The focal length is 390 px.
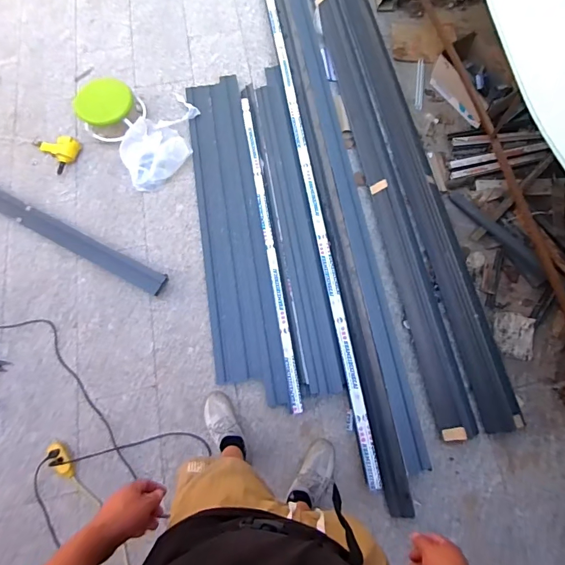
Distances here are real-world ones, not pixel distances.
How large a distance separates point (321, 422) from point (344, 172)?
1.047 m

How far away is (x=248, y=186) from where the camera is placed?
67.79 inches

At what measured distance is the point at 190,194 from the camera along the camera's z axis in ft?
5.888

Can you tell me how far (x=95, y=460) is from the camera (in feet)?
5.072

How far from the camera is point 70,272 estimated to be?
5.669 ft

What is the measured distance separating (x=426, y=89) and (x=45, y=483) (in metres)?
2.373

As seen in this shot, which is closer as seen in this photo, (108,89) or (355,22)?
(108,89)

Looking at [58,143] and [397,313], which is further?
[58,143]

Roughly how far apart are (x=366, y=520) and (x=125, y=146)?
1826mm

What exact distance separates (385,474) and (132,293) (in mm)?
1203

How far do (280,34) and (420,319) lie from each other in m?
1.603

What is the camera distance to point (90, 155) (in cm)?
190.0

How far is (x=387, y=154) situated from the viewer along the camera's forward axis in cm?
176.4

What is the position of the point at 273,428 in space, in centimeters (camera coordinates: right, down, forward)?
(-2.5, 54.4, 154.1)

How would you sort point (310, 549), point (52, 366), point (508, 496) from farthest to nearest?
1. point (52, 366)
2. point (508, 496)
3. point (310, 549)

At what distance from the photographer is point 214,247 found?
5.469 feet

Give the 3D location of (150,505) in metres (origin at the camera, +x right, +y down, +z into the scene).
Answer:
(-0.214, 0.363, 0.698)

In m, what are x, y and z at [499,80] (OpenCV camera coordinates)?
(1.088, -1.017, 1.785)

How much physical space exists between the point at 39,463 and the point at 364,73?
7.171ft

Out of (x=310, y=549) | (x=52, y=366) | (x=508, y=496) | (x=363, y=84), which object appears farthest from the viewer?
(x=363, y=84)

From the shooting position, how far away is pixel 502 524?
55.78 inches

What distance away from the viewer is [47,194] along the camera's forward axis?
182.6cm

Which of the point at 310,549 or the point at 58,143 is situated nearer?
the point at 310,549
